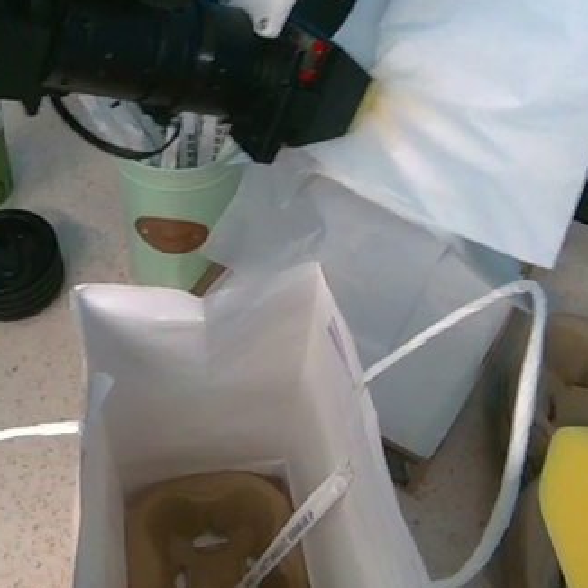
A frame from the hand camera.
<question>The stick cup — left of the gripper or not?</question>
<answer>Yes.</answer>
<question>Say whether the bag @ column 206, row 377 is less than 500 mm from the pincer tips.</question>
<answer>Yes.</answer>
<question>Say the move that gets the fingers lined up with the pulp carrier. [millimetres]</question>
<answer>Left: 4 mm, down: 345 mm.</answer>
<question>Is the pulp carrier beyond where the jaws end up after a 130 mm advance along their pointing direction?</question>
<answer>Yes.</answer>
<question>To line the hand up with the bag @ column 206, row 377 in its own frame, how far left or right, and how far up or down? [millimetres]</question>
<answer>Left: 3 mm, down: 160 mm.</answer>
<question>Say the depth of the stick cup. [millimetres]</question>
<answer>535 mm.</answer>
